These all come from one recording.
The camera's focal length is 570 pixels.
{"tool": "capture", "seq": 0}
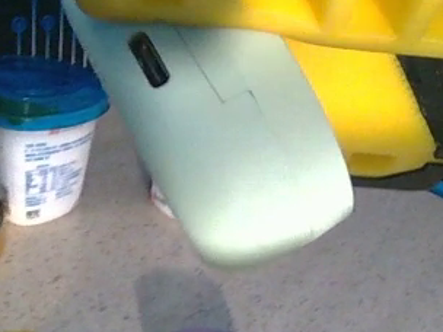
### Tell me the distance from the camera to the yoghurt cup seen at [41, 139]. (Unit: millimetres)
415

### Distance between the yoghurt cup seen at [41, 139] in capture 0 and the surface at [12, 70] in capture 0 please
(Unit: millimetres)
61

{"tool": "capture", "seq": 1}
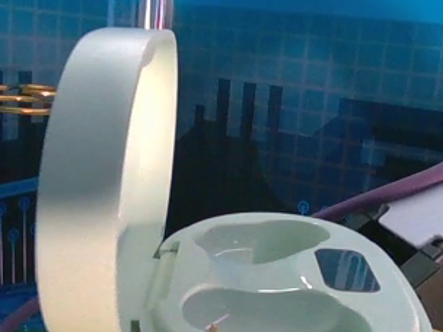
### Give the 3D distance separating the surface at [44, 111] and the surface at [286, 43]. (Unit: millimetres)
519

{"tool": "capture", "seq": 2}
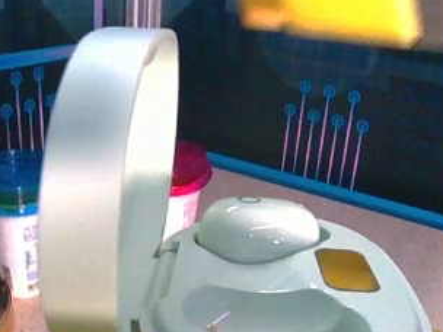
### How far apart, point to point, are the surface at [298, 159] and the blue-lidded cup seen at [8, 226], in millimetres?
464

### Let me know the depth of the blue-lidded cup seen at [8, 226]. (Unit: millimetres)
478

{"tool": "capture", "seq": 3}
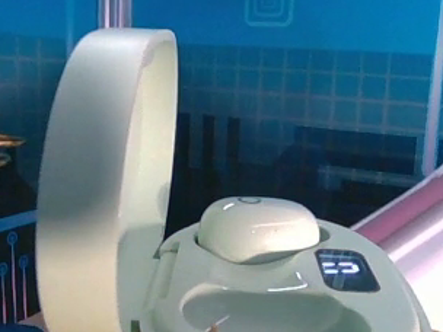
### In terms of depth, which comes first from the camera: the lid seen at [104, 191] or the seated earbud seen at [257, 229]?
lid

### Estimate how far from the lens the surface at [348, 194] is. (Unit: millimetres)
795

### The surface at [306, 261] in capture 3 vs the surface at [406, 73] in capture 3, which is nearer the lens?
surface at [306, 261] in capture 3

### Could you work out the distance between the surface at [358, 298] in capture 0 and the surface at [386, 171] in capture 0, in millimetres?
343

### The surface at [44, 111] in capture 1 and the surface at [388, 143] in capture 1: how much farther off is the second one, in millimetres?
404

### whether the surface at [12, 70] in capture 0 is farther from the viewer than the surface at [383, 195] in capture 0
nope

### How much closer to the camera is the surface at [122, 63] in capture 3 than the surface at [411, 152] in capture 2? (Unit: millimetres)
685

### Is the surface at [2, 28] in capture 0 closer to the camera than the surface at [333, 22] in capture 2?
nope

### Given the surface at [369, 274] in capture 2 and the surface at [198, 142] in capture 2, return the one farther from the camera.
surface at [198, 142] in capture 2

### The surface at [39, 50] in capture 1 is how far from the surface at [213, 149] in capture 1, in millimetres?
292

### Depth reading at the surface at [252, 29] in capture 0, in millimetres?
74

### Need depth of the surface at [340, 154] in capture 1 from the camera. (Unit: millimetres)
793

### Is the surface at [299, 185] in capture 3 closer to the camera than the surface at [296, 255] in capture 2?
nope

